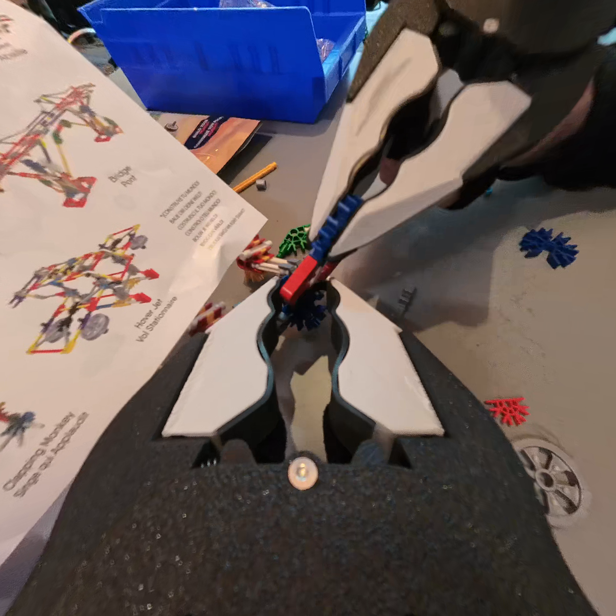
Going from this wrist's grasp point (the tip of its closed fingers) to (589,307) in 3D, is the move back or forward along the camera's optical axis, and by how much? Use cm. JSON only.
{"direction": "forward", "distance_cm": 3.2}

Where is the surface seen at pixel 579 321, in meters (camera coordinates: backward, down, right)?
(-0.180, 0.010, 0.189)

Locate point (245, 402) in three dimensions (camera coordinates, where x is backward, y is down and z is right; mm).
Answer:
(-69, 25, -17)

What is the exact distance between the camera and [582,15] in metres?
0.100

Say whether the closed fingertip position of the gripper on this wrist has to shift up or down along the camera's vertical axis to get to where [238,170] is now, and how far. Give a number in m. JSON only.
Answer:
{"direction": "up", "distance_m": 0.142}

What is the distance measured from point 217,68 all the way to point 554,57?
1.116 feet

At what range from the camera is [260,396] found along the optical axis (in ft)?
0.232

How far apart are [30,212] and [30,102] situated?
0.040 m

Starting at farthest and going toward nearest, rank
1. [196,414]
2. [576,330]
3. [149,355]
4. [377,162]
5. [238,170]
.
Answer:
1. [238,170]
2. [576,330]
3. [377,162]
4. [149,355]
5. [196,414]

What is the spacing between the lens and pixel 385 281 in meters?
0.208

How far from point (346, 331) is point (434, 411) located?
0.039 m

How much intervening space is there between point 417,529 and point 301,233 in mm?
217

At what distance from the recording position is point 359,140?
11.6 cm

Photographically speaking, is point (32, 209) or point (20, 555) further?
point (20, 555)

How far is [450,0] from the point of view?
108mm

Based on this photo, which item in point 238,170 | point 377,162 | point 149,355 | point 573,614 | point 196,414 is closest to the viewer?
point 573,614

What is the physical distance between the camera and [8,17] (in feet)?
0.308

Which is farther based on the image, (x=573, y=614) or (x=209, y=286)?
(x=209, y=286)

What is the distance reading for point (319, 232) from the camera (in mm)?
117

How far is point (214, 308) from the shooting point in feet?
0.594

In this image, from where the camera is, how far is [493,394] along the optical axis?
0.530 feet

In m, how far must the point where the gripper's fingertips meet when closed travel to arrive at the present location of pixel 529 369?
0.154

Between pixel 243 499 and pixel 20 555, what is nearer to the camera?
pixel 243 499

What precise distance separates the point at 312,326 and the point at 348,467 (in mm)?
96

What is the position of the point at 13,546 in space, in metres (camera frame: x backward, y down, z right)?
(-0.081, 0.075, -0.092)

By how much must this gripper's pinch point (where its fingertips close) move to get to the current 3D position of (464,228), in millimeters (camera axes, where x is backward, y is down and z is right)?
(-77, -55, 138)
